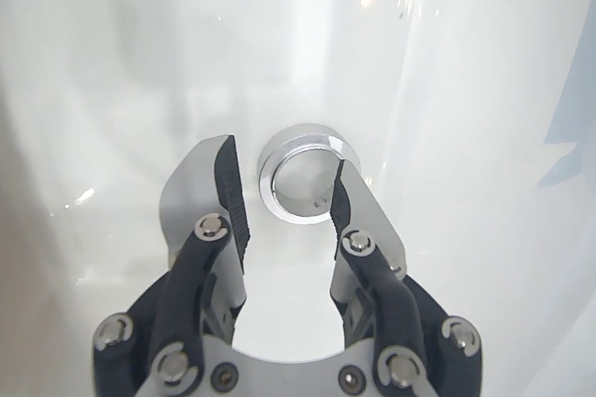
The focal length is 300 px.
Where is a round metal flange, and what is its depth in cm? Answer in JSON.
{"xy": [299, 161], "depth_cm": 14.3}
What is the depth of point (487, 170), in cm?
17.6
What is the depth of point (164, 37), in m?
0.12
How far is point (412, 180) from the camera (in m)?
0.17
